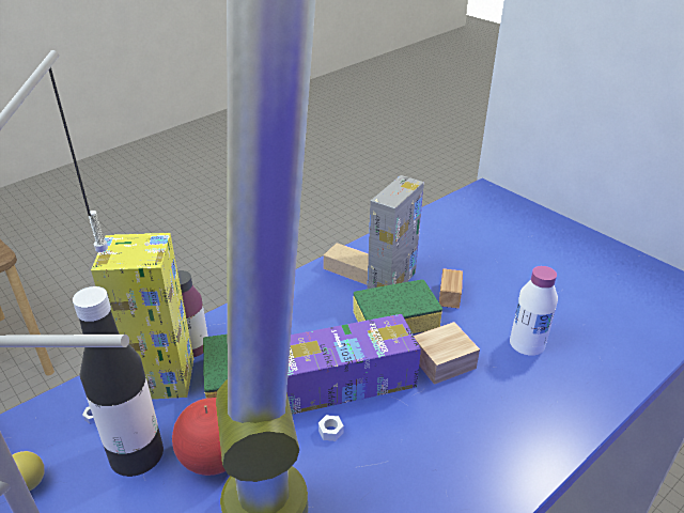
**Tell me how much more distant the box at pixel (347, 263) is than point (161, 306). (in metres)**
About 0.272m.

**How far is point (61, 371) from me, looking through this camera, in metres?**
About 2.027m.

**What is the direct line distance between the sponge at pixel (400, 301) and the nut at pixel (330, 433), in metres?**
About 0.229m.

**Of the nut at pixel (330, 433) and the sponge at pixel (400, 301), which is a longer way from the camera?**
The sponge.

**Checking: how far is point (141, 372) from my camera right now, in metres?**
About 0.633m.

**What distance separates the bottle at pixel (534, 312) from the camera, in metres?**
About 0.800m.

